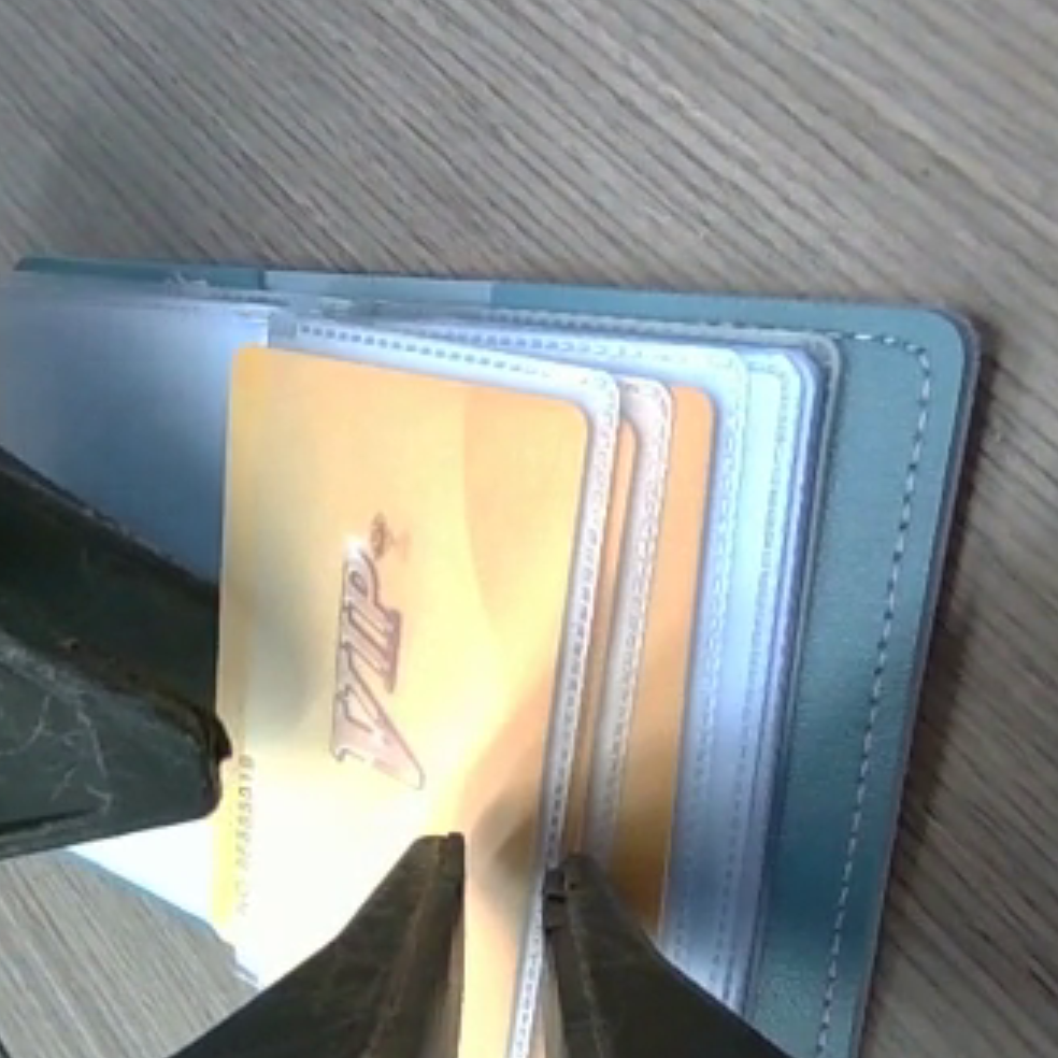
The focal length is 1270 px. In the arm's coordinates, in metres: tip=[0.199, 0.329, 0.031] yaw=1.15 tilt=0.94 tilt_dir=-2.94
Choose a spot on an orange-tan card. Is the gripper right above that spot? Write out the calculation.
Orange-tan card: at (398, 504)
Going straight down, the gripper lands at: (512, 868)
Gap right in the picture: about -0.016 m
Gap up in the picture: about 0.043 m
Picture right, in the arm's axes = (cos(yaw), sin(yaw)) = (cos(1.15), sin(1.15)) = (0.408, 0.913)
Picture up, in the arm's axes = (-sin(yaw), cos(yaw)) = (-0.913, 0.408)
Move = gap right * picture right + gap up * picture up = -0.016 * (0.408, 0.913) + 0.043 * (-0.913, 0.408) = (-0.046, 0.003) m
Goal = tip + move = (0.199, 0.329) + (-0.046, 0.003) = (0.153, 0.332) m
Distance to move = sqrt((-0.046)^2 + 0.003^2) = 0.046 m
Lined up (within 0.02 m)? 0.046 >= 0.02, so no
